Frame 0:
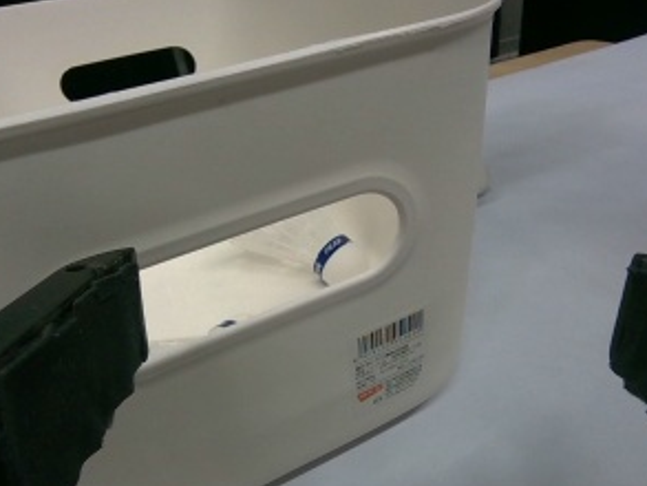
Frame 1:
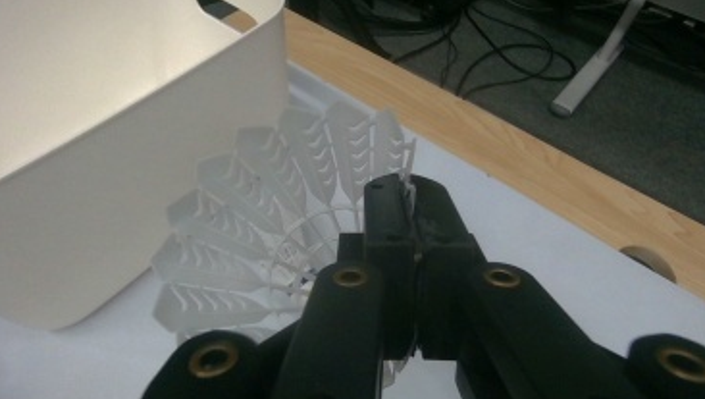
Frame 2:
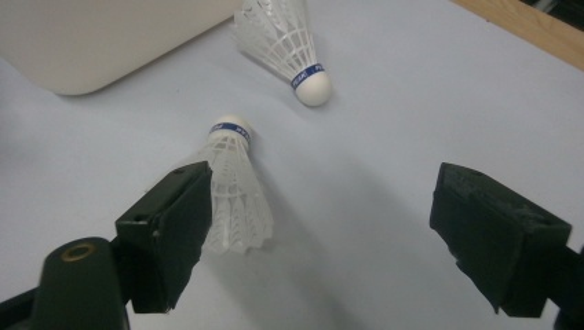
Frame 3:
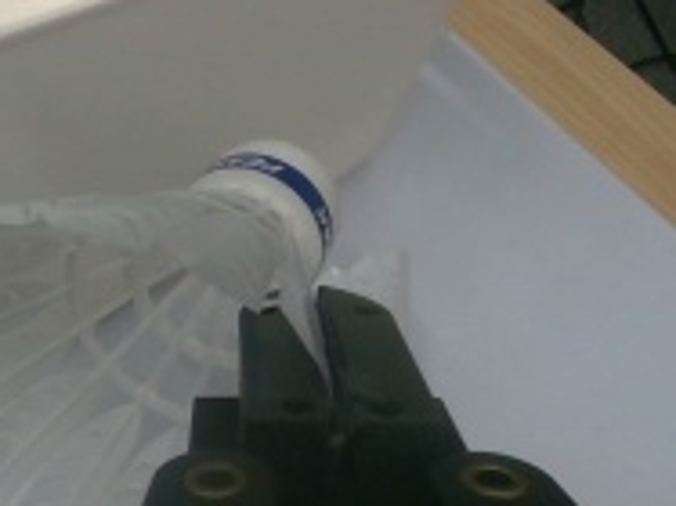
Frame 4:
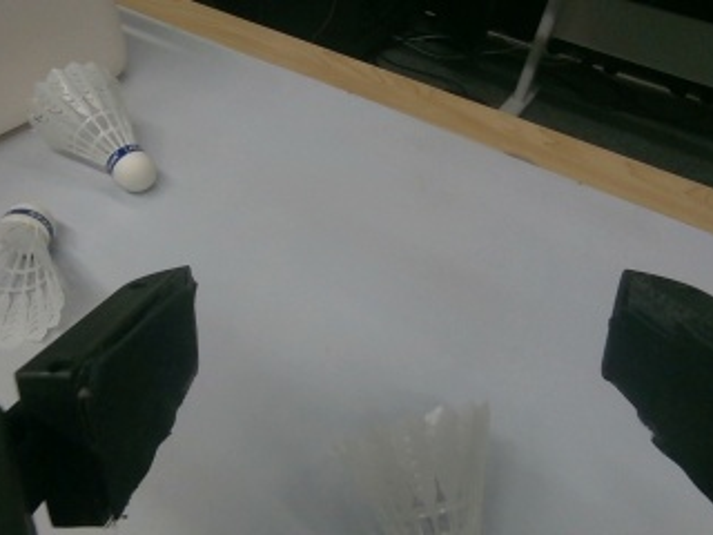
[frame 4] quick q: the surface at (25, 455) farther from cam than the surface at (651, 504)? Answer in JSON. {"answer": false}
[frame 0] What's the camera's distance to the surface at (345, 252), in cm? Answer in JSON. {"answer_cm": 26.2}
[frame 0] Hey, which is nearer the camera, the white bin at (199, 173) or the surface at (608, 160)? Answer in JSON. {"answer": "white bin at (199, 173)"}
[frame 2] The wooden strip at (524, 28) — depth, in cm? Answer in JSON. {"answer_cm": 31.0}
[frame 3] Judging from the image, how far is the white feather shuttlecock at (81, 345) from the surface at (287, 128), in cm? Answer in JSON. {"answer_cm": 12.8}
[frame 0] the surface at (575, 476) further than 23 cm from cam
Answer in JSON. {"answer": false}
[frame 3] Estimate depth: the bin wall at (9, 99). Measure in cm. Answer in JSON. {"answer_cm": 14.6}
